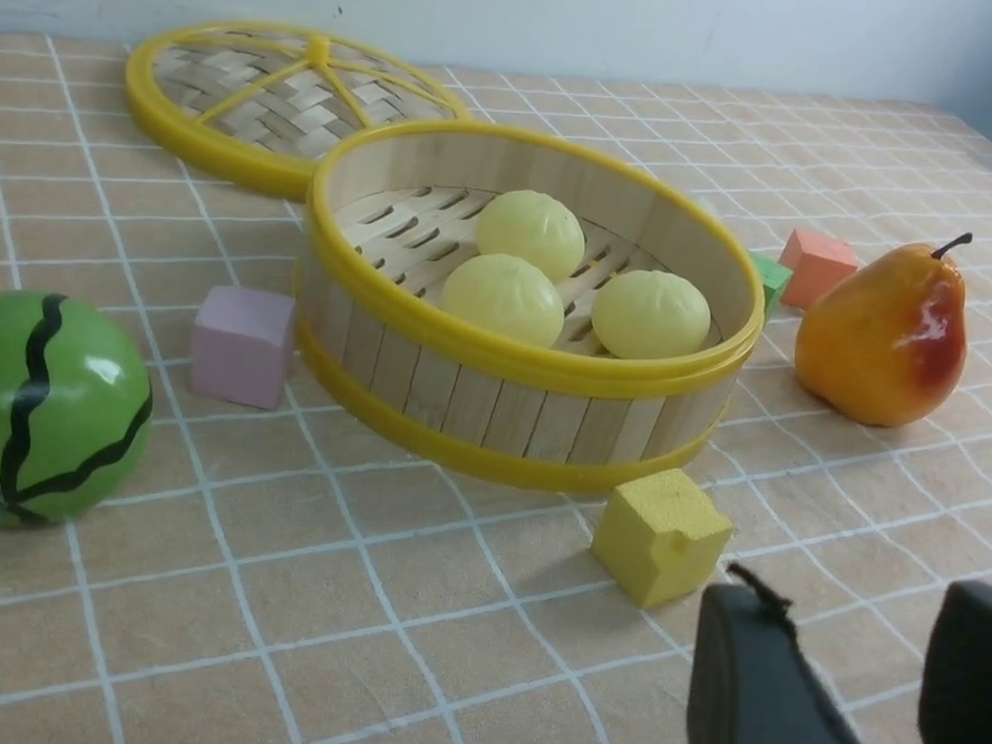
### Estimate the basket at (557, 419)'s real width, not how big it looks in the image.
The basket at (557, 419) measures 194 mm across.

